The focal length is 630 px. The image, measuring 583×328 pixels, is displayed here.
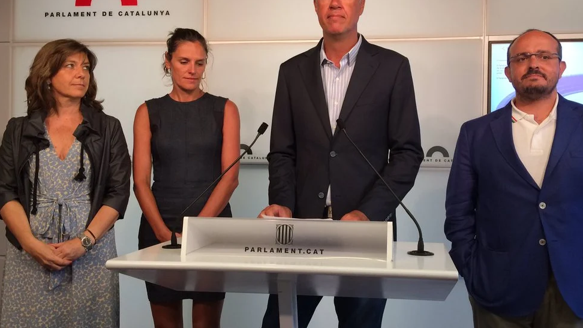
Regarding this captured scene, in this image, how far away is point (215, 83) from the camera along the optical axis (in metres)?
3.92

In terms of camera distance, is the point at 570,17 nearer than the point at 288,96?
No

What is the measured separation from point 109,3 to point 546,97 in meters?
2.84

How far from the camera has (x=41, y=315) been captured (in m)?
2.54

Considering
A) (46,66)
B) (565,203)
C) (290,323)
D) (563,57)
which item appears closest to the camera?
(290,323)

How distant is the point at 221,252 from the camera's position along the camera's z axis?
1.69m

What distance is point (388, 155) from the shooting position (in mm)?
2592

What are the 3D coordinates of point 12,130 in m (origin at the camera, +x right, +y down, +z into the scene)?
(-1.15, -0.14, 2.64)

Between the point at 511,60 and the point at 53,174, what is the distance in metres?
1.86

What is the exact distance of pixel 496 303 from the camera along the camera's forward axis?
7.49 ft

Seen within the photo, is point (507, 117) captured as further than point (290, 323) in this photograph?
Yes

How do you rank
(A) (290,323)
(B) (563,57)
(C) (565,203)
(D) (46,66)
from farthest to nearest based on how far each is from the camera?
(B) (563,57), (D) (46,66), (C) (565,203), (A) (290,323)

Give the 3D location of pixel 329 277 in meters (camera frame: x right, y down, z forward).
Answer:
(0.09, 0.27, 1.53)

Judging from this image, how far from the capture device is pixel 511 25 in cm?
362

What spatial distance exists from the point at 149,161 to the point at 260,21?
1.40 m

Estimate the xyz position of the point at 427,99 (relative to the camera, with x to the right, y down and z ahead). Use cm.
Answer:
(80, -38, 370)

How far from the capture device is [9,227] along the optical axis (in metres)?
2.56

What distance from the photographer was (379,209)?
215 cm

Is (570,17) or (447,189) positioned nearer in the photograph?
(447,189)

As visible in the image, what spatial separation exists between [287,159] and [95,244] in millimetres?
884

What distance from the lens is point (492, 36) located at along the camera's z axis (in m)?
3.63

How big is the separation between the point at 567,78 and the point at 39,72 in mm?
2773

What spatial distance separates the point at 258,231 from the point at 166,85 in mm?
2516
